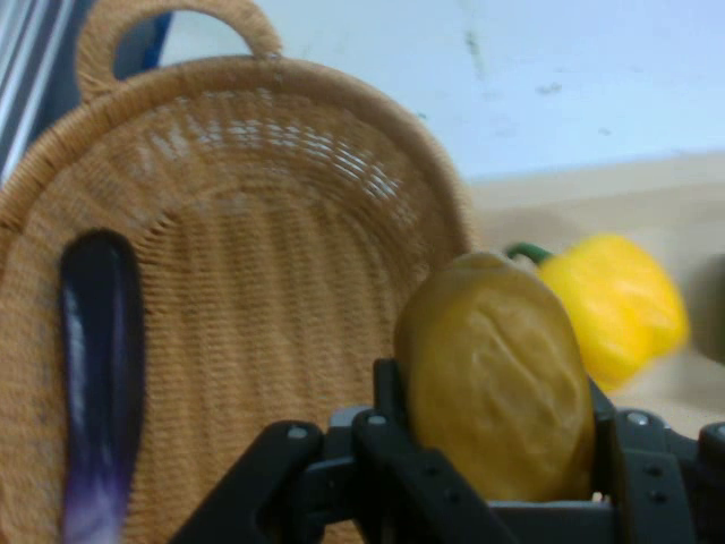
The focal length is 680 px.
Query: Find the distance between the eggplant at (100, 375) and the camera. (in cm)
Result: 35.5 centimeters
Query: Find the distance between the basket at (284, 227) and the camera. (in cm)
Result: 41.6 centimeters
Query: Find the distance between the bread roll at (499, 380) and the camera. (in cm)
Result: 14.1 centimeters
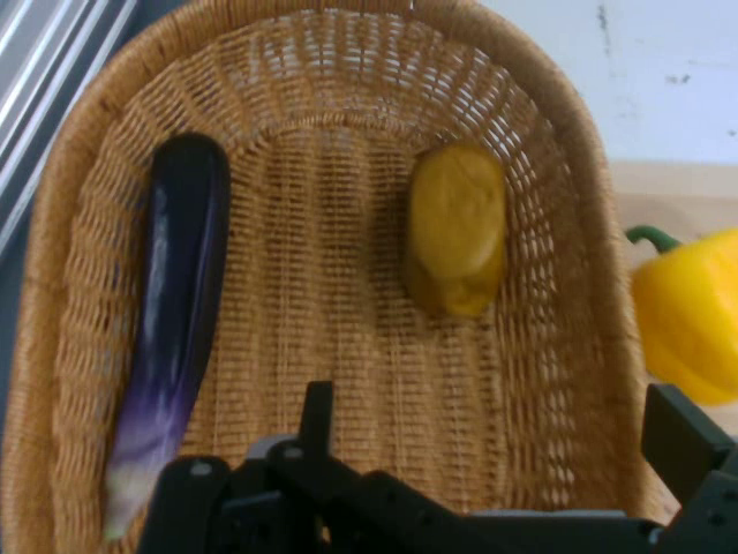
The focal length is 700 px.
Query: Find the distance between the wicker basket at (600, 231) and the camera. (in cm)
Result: 31.6 centimeters
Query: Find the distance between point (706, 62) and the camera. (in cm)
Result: 43.2 centimeters
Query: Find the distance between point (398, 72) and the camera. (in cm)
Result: 39.2 centimeters
